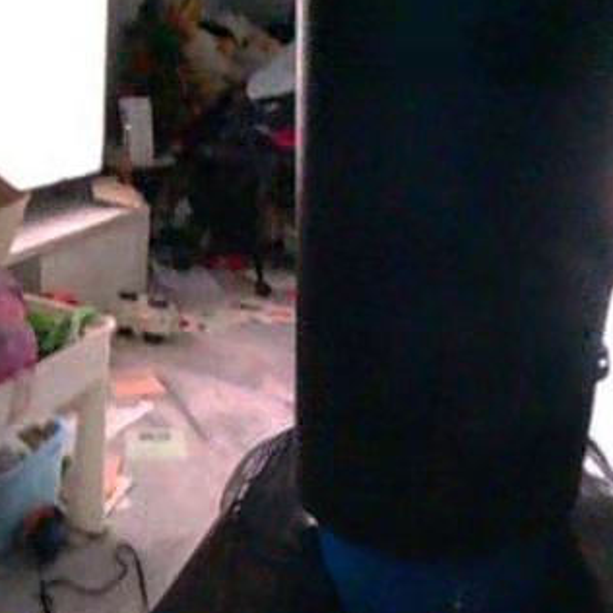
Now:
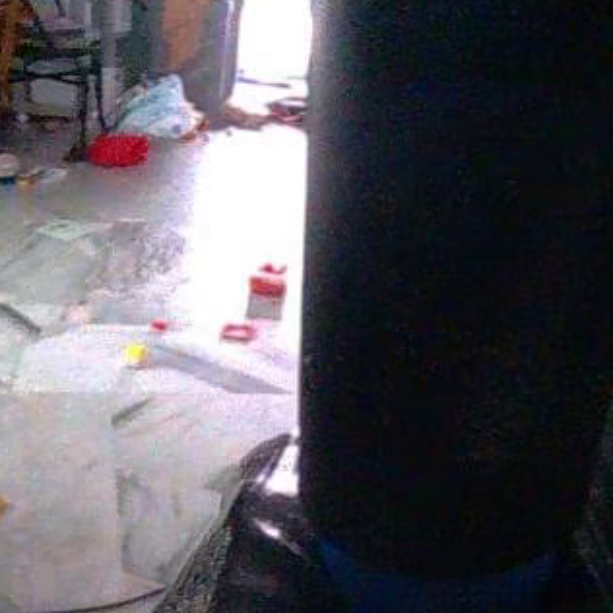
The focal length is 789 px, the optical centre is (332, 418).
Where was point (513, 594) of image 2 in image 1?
on the gripper
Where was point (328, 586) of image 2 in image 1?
on the gripper
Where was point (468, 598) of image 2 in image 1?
on the gripper
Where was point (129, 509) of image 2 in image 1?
out of view
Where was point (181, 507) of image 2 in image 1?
out of view
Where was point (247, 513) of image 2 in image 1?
on the gripper
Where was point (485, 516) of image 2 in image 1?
on the gripper
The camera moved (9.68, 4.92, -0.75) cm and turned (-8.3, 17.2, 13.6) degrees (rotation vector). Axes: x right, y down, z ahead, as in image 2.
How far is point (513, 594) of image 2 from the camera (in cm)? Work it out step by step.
Match in image 1: it moves with the camera, so can't triangulate
Estimated depth: about 6.6 cm
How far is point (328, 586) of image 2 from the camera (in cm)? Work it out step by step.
Match in image 1: it moves with the camera, so can't triangulate
Estimated depth: about 6.8 cm
